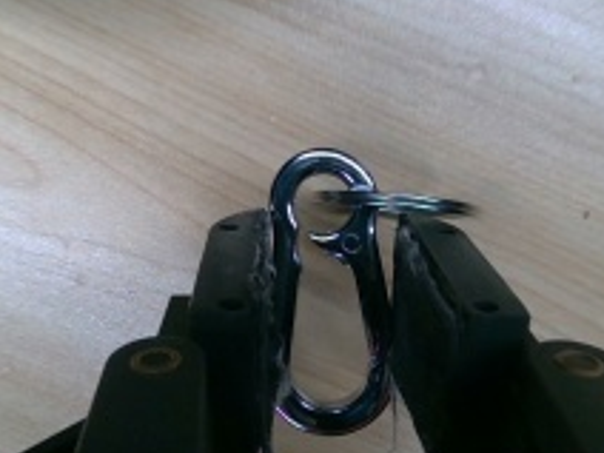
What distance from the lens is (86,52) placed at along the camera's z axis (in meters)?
0.122

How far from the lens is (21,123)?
123 mm

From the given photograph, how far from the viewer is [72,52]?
0.400ft

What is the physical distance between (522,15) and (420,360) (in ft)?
0.249

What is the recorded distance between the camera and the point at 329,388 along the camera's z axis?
0.123m

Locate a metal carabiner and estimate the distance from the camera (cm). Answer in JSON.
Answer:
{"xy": [329, 292], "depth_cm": 11.1}

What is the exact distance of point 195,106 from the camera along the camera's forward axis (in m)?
0.124

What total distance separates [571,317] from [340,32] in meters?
0.075

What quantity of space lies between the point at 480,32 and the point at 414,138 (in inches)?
0.95

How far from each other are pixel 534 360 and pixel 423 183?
2.33 inches

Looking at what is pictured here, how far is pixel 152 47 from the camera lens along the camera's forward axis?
122mm

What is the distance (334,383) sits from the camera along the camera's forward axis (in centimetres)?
12.2

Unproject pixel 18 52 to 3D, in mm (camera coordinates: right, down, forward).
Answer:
(-56, -34, 122)

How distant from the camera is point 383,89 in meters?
0.125

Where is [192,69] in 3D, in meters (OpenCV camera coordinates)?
(-0.022, -0.031, 0.123)
